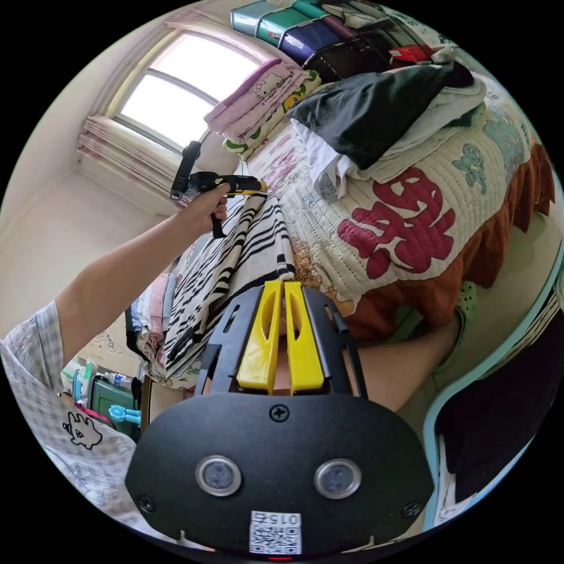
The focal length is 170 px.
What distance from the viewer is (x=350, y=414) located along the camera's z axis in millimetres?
42

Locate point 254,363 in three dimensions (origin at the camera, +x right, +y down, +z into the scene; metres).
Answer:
(-0.011, 0.033, 0.067)

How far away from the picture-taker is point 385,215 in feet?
0.497

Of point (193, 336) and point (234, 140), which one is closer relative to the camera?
point (193, 336)

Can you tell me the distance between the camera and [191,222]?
0.266 meters

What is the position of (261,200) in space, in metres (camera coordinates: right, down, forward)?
(-0.039, -0.195, 0.346)

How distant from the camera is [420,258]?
0.140 m

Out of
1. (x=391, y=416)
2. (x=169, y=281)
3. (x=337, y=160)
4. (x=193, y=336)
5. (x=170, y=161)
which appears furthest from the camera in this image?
(x=170, y=161)

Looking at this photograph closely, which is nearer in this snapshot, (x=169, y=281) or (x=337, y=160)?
(x=337, y=160)

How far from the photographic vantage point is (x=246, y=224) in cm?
31.5

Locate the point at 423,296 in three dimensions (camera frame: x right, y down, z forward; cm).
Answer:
(21.0, 1.4, 18.7)

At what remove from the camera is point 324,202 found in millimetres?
213

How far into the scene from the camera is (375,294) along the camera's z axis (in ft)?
0.730

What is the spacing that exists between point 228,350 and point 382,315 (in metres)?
0.271

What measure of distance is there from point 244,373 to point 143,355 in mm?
936

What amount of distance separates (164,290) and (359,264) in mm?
931

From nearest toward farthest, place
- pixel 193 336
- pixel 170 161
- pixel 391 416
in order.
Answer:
pixel 391 416 → pixel 193 336 → pixel 170 161

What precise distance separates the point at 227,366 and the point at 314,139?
0.388m

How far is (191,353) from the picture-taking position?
0.957ft

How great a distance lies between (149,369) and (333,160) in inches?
45.59

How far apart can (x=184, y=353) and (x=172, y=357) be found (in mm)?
95

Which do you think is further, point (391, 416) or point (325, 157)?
point (325, 157)

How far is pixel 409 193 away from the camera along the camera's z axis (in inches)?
5.16
